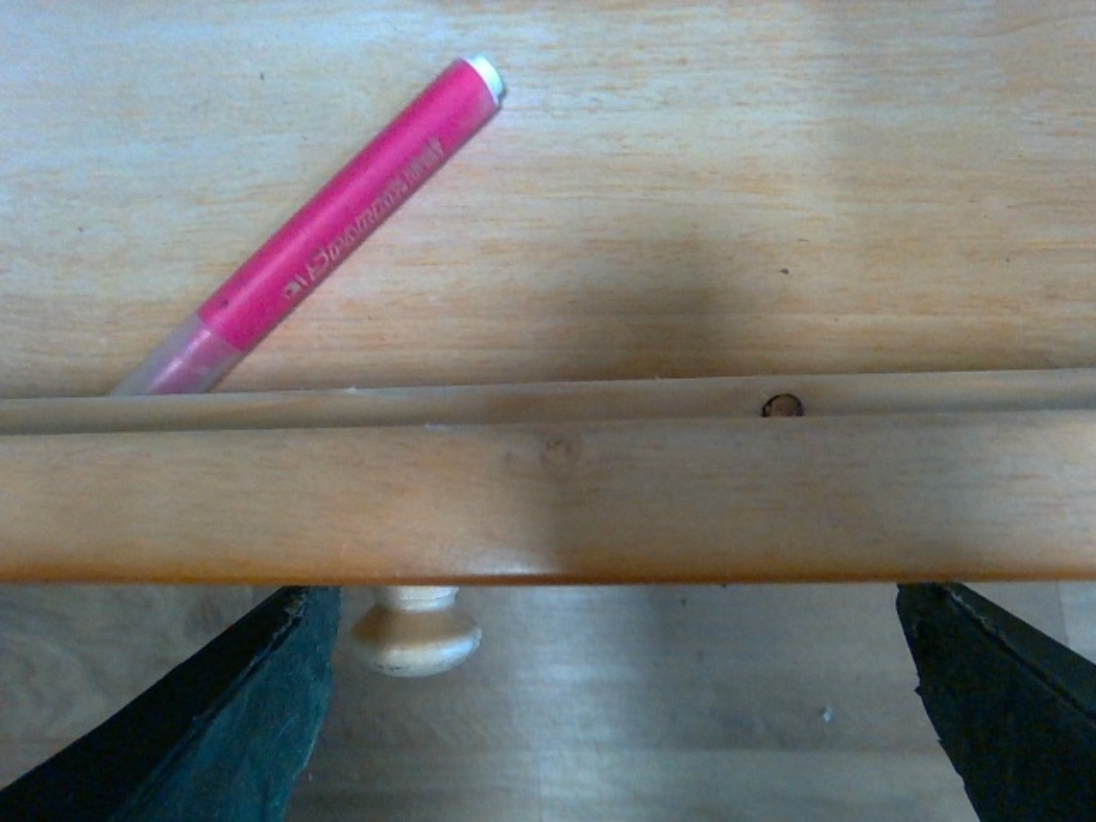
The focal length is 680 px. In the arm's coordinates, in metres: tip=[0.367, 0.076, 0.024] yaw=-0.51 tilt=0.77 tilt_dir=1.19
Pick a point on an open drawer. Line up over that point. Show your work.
Open drawer: at (548, 497)
Spot straight below the gripper: (602, 572)
Error right in the image: about -0.005 m
Error up in the image: about 0.006 m
Image right, in the arm's axes = (cos(yaw), sin(yaw)) = (cos(-0.51), sin(-0.51)) = (0.873, -0.488)
Image up, in the arm's axes = (-sin(yaw), cos(yaw)) = (0.488, 0.873)
Move = error right * image right + error up * image up = -0.005 * (0.873, -0.488) + 0.006 * (0.488, 0.873) = (-0.001, 0.008) m
New position = tip + move = (0.367, 0.076) + (-0.001, 0.008) = (0.366, 0.084) m
Length of the move = sqrt((-0.001)^2 + 0.008^2) = 0.008 m
Lined up already (within 0.02 m)? 0.008 < 0.02, so yes
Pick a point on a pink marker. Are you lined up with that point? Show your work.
Pink marker: at (326, 221)
Spot straight below the gripper: (602, 572)
Error right in the image: about -0.061 m
Error up in the image: about 0.075 m
Image right, in the arm's axes = (cos(yaw), sin(yaw)) = (cos(-0.51), sin(-0.51)) = (0.873, -0.488)
Image up, in the arm's axes = (-sin(yaw), cos(yaw)) = (0.488, 0.873)
Move = error right * image right + error up * image up = -0.061 * (0.873, -0.488) + 0.075 * (0.488, 0.873) = (-0.017, 0.095) m
New position = tip + move = (0.367, 0.076) + (-0.017, 0.095) = (0.350, 0.171) m
Length of the move = sqrt((-0.017)^2 + 0.095^2) = 0.097 m
Lined up (within 0.02 m)? 0.097 >= 0.02, so no
